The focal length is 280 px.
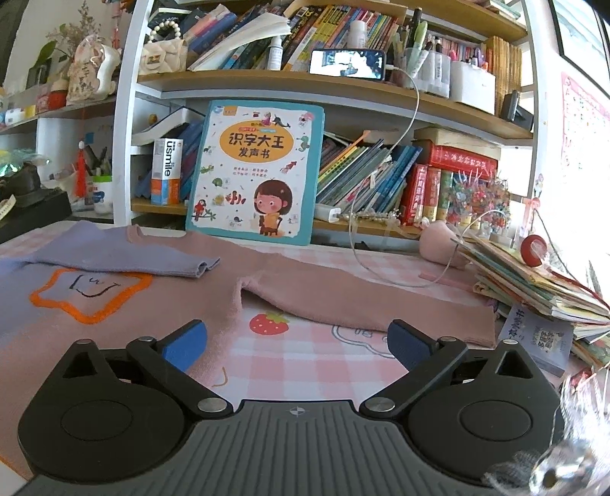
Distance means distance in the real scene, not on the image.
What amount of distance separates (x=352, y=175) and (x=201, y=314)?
18.00 inches

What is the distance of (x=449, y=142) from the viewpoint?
0.551 metres

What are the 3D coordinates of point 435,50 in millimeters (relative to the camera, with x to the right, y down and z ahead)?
(287, -412, 416)

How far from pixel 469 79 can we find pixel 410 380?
2.047ft

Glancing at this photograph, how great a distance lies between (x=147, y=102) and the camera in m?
0.581

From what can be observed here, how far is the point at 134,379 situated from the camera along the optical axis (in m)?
0.074

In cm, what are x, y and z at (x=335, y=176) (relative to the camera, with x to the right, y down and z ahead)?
(8.7, -16.7, 59.3)

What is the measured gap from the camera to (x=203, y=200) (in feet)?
1.749

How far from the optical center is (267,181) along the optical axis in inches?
20.88

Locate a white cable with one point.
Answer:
(375, 274)

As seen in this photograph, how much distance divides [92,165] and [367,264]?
83.0 centimetres

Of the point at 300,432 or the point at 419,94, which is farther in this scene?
the point at 419,94

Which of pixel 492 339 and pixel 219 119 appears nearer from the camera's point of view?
pixel 492 339

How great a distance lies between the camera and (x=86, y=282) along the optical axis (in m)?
0.279

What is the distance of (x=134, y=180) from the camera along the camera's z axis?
0.565 m

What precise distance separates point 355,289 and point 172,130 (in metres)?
0.509

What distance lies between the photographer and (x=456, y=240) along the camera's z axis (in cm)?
43.1

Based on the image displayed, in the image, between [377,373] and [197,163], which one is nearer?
[377,373]
